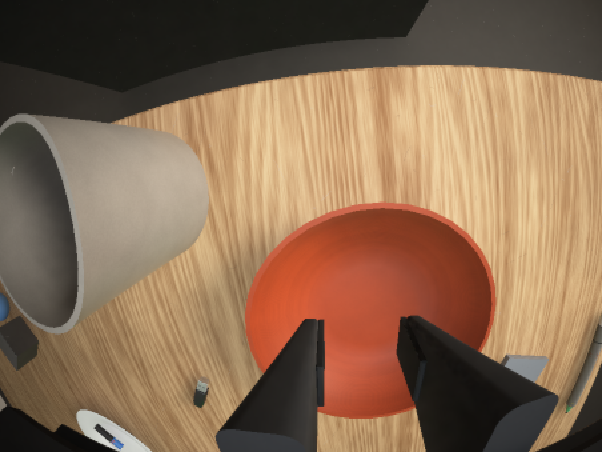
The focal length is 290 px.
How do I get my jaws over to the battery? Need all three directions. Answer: Left: 29 cm, then down: 27 cm, then forward: 9 cm
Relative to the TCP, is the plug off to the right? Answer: No
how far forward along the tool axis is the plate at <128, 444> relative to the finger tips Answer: 10 cm
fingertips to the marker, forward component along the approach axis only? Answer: 9 cm
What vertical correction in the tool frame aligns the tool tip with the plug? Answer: Down: 13 cm
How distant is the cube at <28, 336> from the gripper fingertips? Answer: 42 cm
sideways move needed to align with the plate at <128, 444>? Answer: Left: 27 cm
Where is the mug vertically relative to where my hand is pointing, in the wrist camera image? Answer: Up: 4 cm
